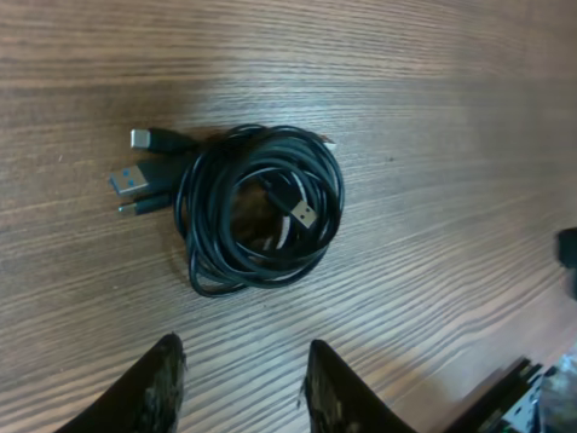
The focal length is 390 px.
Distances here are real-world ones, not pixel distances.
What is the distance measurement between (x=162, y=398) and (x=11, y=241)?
11.3 centimetres

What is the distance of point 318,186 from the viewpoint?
216 mm

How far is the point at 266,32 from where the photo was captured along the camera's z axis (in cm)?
20.6

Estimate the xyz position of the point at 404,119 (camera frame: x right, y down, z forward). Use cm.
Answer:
(8.3, -7.0, 29.1)

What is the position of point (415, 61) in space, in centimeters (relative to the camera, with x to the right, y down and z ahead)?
(9.0, -11.1, 28.9)

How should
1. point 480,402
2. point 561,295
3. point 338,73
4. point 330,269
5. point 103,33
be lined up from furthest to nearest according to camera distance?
point 561,295 > point 480,402 > point 330,269 > point 338,73 > point 103,33

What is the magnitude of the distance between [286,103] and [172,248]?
10.2cm

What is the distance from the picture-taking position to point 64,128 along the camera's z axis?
15.1 centimetres

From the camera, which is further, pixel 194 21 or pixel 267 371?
pixel 267 371

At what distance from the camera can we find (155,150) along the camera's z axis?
0.573 ft

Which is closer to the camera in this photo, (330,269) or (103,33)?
(103,33)

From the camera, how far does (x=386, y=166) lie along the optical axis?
0.940 feet

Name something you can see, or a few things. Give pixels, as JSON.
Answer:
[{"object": "cables", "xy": [261, 207]}]

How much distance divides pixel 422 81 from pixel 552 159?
0.27 meters

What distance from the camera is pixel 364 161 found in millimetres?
270

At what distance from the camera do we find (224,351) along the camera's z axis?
0.723ft

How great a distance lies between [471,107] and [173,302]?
0.29 meters

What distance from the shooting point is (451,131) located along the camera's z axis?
13.11 inches
